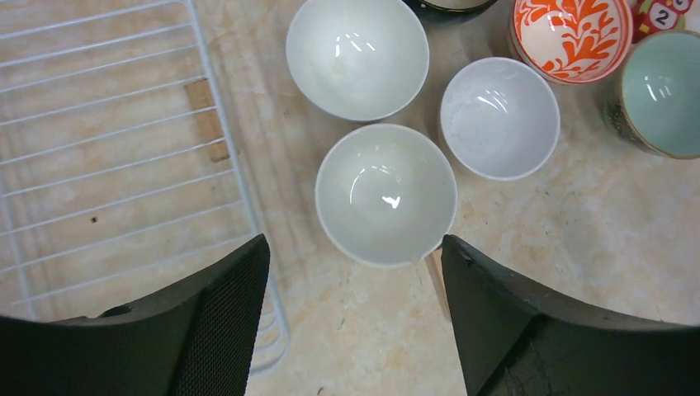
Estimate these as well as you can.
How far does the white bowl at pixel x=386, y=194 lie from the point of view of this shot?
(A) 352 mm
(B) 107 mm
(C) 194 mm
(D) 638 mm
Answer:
A
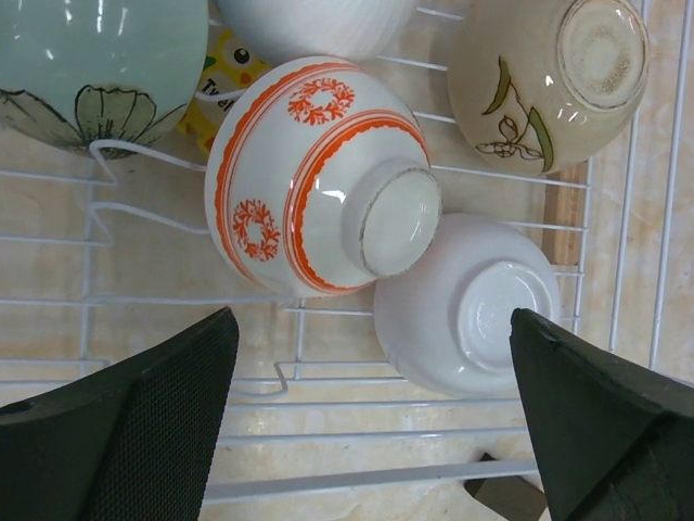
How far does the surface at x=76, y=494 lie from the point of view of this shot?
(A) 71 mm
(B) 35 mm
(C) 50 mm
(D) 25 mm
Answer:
A
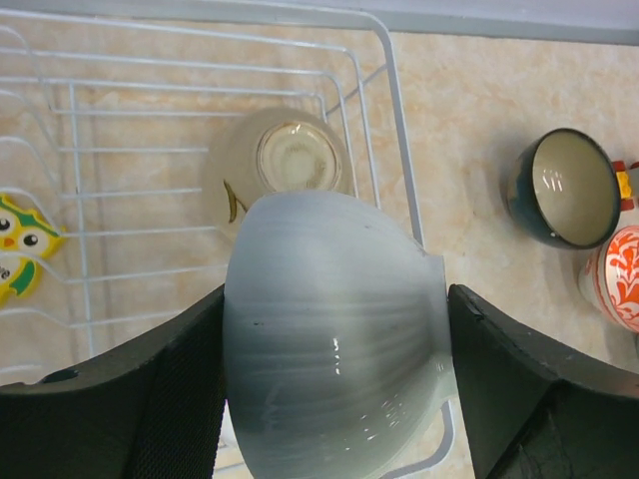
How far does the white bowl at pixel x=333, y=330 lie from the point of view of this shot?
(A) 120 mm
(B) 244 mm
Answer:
A
